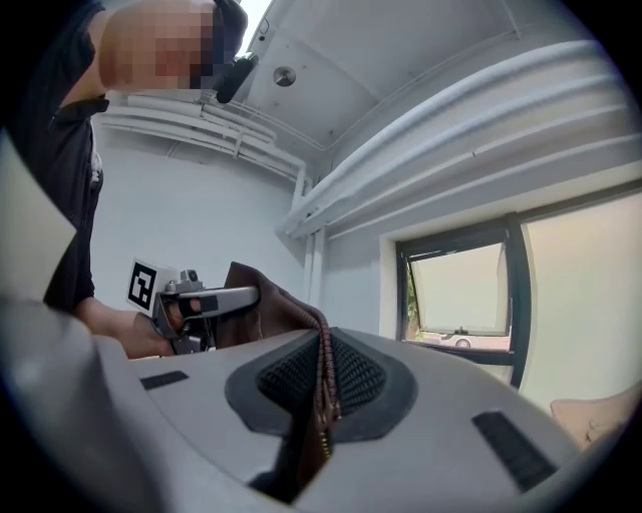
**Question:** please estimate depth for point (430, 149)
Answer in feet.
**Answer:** 1.9

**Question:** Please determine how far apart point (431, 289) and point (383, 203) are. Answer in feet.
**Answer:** 3.0

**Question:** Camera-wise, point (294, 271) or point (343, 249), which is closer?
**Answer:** point (343, 249)

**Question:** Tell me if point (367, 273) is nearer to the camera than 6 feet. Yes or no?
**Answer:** yes

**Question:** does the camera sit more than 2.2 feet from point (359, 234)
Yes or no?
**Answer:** yes

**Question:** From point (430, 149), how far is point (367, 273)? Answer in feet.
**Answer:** 3.2

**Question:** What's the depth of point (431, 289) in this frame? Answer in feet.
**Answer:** 4.0

